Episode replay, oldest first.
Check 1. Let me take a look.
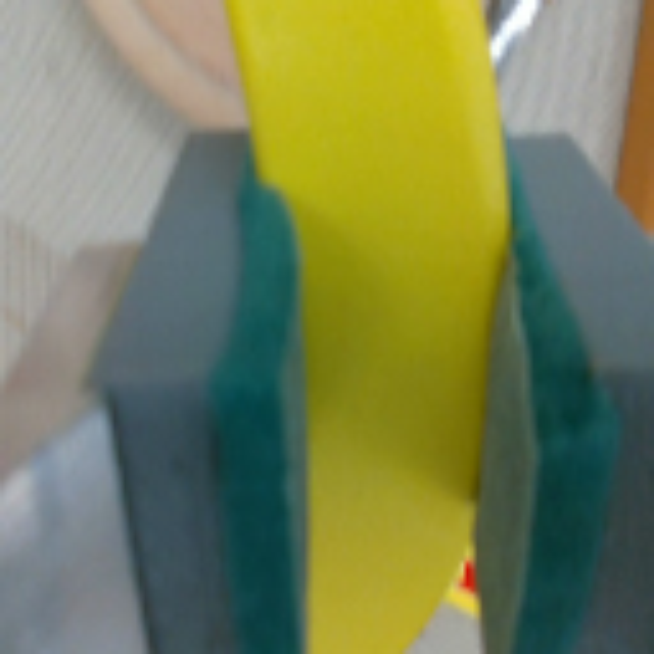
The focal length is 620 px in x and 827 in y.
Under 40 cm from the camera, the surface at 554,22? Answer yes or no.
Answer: yes
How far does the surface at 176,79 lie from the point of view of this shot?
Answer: approx. 15.7 cm
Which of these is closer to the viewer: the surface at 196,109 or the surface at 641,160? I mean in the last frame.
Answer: the surface at 196,109
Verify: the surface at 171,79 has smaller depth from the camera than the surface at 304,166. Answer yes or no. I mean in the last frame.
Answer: no
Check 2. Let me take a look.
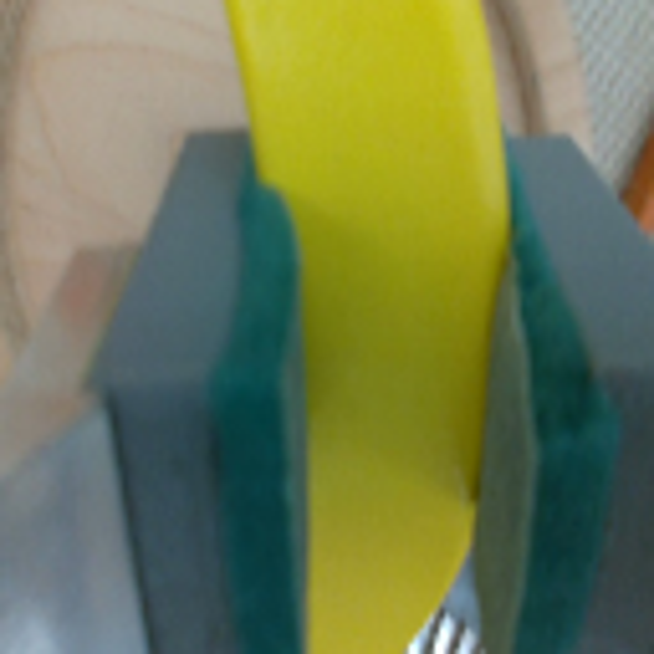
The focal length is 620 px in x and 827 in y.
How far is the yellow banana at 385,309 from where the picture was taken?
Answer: approx. 7.0 cm
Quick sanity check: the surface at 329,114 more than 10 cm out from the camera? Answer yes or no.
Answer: no
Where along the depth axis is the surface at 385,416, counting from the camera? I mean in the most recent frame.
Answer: approx. 7.3 cm
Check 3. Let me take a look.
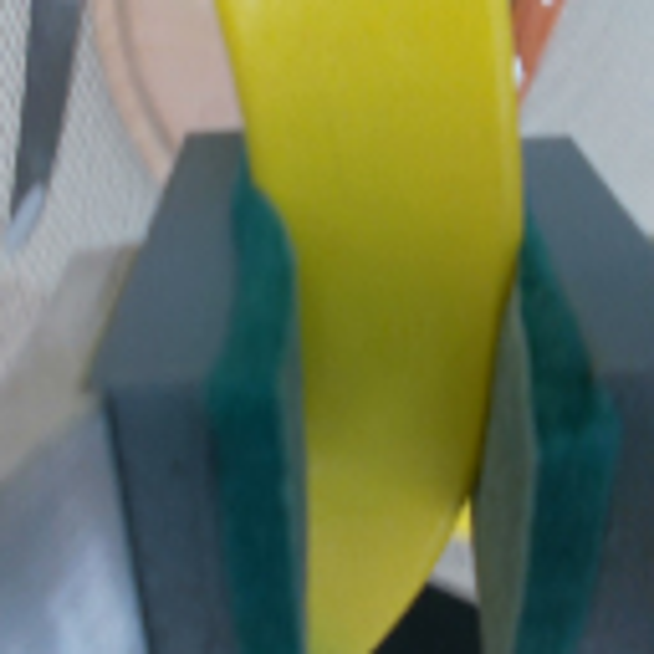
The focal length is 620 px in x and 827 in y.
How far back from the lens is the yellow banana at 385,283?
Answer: approx. 6.3 cm
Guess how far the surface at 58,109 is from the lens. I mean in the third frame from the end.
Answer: approx. 17.7 cm
